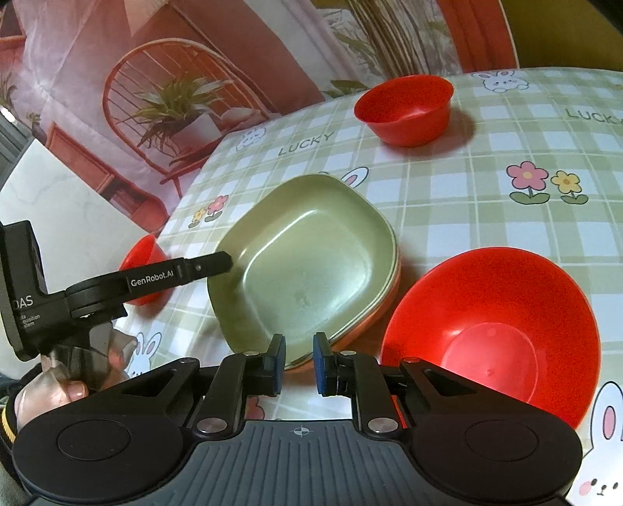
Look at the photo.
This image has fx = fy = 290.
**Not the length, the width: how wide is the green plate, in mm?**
approximately 141 mm

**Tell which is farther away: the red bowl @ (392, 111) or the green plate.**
the red bowl

